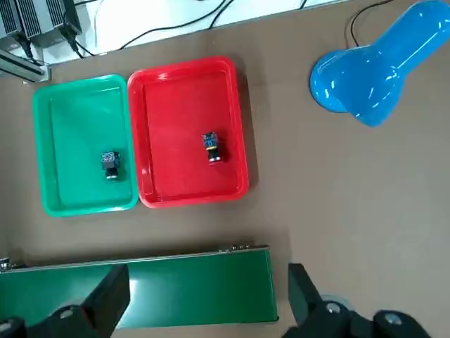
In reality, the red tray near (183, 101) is 259 millimeters wide.
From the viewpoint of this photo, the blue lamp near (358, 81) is 323 millimeters away.
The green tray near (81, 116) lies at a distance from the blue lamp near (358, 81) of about 656 millimeters.
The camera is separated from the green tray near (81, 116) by 704 millimeters.
